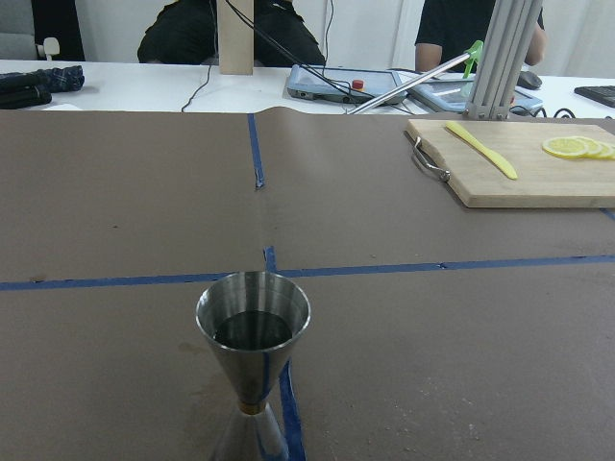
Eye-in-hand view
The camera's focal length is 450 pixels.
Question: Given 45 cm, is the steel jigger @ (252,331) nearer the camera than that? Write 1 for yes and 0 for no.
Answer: 1

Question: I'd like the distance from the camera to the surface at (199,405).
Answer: ~27.8 cm

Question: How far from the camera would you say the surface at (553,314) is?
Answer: ~36.9 cm

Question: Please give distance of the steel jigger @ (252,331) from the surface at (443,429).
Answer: ~14.8 cm

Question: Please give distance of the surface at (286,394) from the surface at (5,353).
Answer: ~19.2 cm

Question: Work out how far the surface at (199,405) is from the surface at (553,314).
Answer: ~28.9 cm

